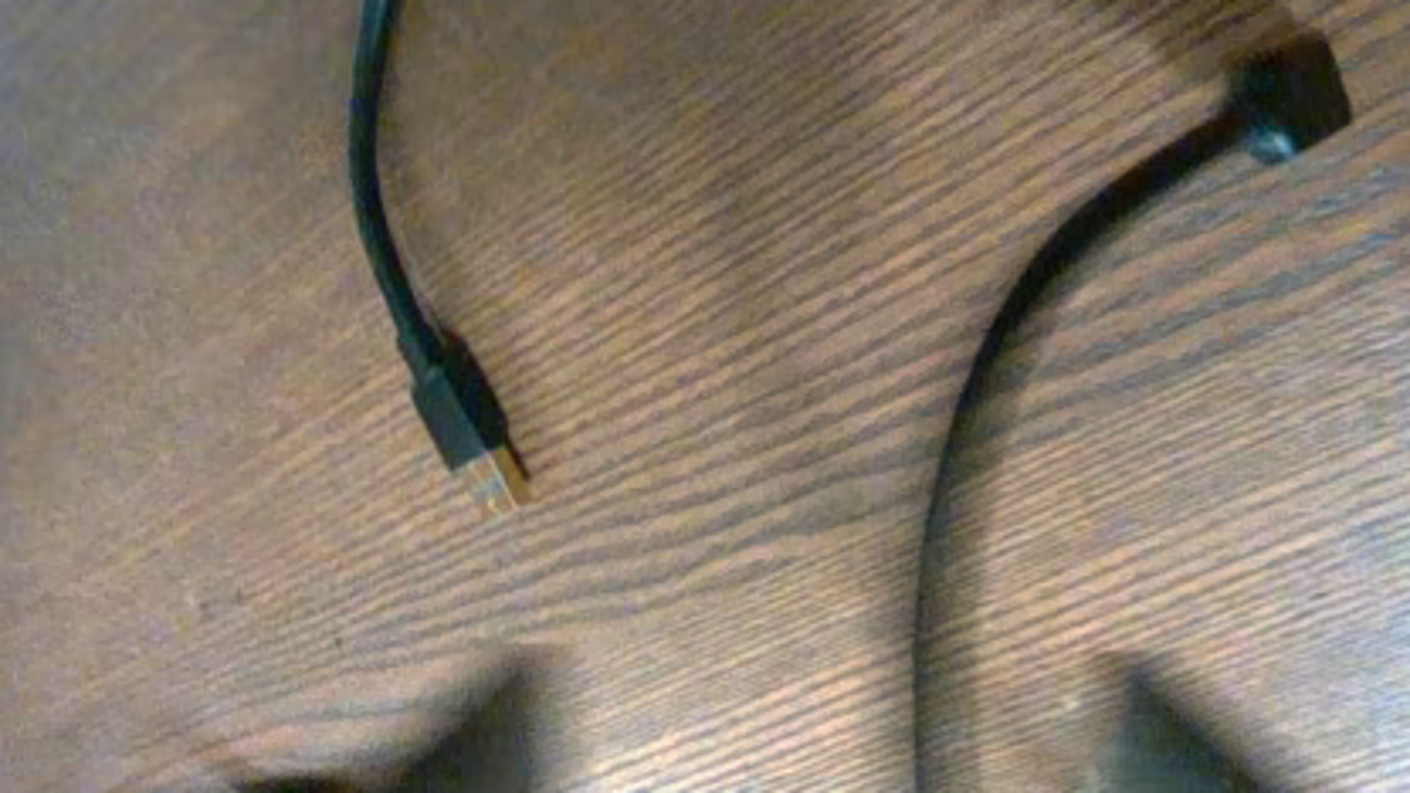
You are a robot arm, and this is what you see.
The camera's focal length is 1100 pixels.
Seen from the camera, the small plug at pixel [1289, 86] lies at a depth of 16 cm.
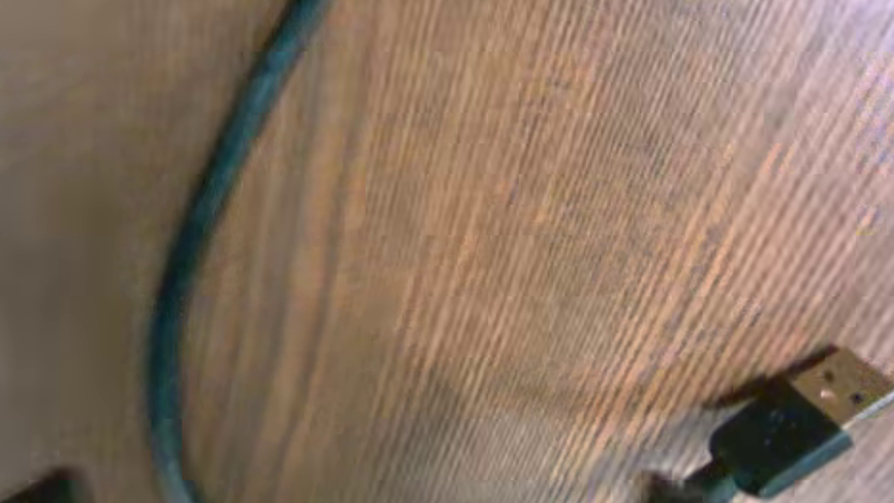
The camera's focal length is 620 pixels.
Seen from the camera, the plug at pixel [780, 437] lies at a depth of 13 cm.
